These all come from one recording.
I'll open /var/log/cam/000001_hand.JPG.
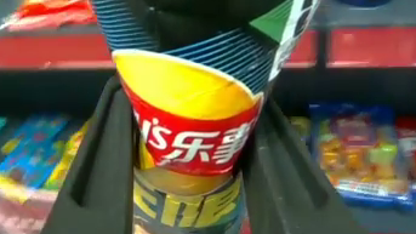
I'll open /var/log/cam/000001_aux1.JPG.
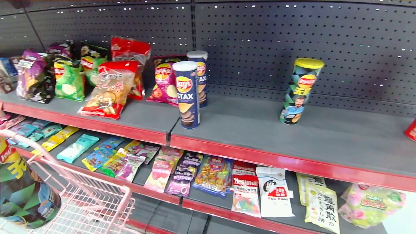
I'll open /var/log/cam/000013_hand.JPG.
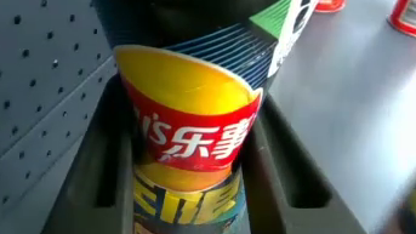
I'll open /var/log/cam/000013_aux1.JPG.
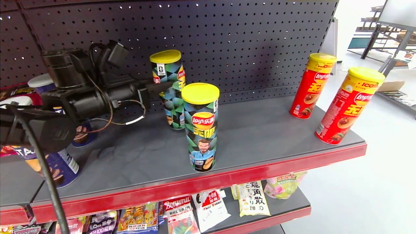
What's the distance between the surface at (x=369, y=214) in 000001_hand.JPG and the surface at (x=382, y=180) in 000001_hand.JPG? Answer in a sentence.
That's roughly 6.7 cm.
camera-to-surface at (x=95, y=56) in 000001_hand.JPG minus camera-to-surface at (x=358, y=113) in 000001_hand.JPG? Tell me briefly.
Just about -38.0 cm.
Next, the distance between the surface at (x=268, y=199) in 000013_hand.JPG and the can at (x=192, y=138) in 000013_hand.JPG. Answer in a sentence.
The distance is about 2.1 cm.
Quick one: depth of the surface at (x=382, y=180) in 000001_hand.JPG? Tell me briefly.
76.1 cm.
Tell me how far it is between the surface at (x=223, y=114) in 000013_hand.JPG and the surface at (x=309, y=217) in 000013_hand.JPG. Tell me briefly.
Straight line: 2.6 cm.
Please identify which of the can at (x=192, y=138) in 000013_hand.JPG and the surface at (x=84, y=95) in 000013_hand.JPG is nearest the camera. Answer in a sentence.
The can at (x=192, y=138) in 000013_hand.JPG is nearer.
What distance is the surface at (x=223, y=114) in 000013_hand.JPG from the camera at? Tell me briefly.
Close to 8.3 cm.
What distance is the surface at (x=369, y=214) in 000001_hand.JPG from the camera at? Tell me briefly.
About 74.6 cm.
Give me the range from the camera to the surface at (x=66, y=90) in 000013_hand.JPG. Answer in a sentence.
I'd estimate 31.7 cm.
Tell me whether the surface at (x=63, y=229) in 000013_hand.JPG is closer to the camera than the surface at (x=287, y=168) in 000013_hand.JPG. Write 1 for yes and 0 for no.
1
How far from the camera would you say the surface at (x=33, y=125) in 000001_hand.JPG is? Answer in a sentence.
Its depth is about 93.6 cm.
